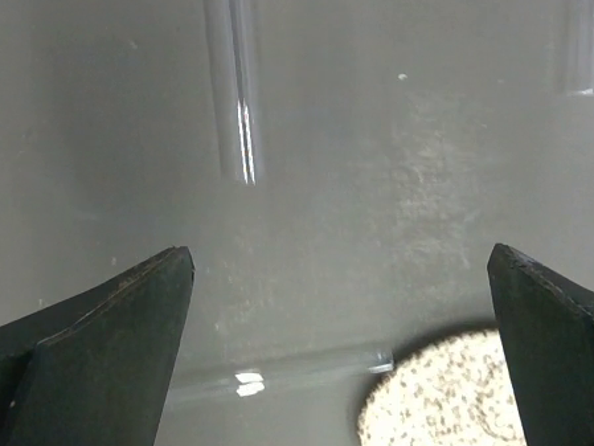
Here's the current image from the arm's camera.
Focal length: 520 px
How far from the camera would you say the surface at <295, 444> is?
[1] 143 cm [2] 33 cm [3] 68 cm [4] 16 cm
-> [2] 33 cm
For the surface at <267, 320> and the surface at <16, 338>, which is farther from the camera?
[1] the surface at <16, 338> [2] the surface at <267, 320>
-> [2] the surface at <267, 320>
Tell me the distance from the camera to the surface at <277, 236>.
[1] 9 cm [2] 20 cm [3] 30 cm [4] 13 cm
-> [3] 30 cm
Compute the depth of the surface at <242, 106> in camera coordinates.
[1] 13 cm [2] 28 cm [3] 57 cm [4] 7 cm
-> [2] 28 cm
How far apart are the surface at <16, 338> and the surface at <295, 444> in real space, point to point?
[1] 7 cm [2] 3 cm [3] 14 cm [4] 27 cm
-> [4] 27 cm
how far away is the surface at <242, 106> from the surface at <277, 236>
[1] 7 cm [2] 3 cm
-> [1] 7 cm
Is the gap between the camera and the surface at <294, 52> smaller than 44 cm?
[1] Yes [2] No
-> [1] Yes
